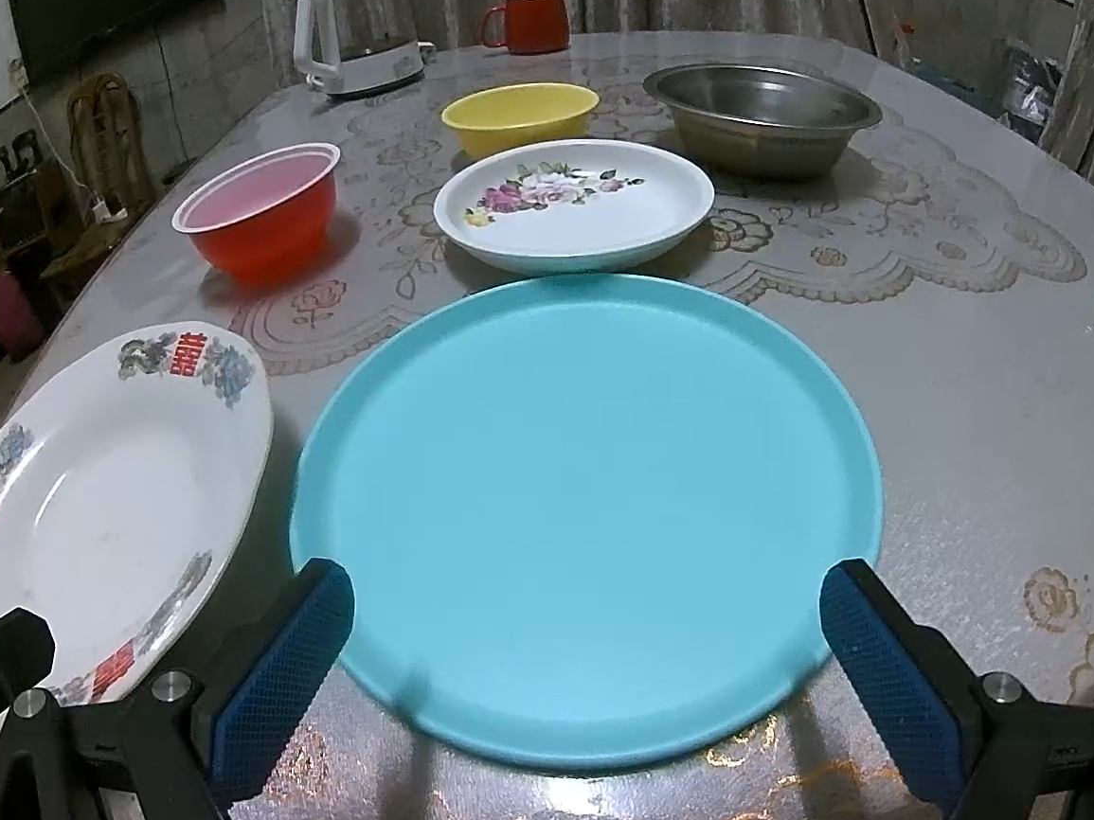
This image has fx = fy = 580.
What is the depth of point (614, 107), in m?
0.500
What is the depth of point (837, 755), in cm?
12.8
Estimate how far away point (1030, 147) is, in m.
0.472
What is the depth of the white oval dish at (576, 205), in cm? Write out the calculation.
True size ≈ 14.9 cm
Opposite edges: (434, 217), (715, 196)
Apparent size = √((715 - 434)² + (217 - 196)²) = 282 px
Depth = focal length × true size / apparent size = 580 × 14.9 / 282 = 30.6 cm
